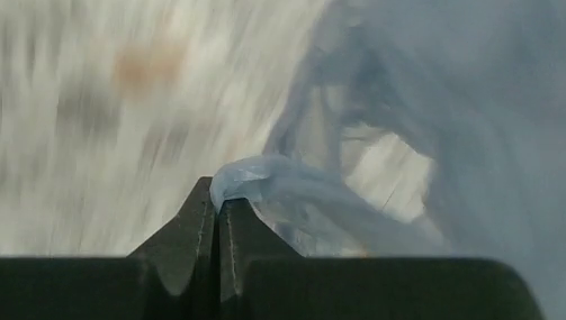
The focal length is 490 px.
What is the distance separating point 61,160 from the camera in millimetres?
378

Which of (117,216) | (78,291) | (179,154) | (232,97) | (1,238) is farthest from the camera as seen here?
(232,97)

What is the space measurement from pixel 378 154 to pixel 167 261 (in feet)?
1.60

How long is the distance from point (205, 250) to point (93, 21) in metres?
0.40

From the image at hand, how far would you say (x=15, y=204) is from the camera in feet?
1.15

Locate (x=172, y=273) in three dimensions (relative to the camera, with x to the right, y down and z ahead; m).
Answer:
(-0.017, 0.018, 0.076)

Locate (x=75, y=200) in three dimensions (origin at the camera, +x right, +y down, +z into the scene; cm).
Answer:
(-16.7, 3.3, 37.6)

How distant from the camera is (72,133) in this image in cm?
38.9

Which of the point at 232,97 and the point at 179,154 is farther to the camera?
the point at 232,97

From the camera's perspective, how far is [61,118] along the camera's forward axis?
1.269ft

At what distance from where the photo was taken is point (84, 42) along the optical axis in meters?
0.42

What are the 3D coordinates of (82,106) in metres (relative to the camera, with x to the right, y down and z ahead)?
(-0.173, -0.046, 0.399)

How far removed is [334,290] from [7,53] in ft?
1.41

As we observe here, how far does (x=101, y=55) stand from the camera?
16.55 inches

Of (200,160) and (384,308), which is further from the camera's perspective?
(200,160)

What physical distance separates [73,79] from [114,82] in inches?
1.40

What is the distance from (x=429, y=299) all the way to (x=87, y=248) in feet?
1.24

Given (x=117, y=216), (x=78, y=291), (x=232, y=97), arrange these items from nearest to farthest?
(x=78, y=291) < (x=117, y=216) < (x=232, y=97)

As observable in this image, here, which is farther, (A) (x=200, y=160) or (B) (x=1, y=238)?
(A) (x=200, y=160)

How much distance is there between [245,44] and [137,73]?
4.97 inches

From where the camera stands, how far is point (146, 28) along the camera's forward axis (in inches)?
17.78

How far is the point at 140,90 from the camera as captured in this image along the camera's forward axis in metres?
0.43

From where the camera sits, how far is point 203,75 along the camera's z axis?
46.8cm
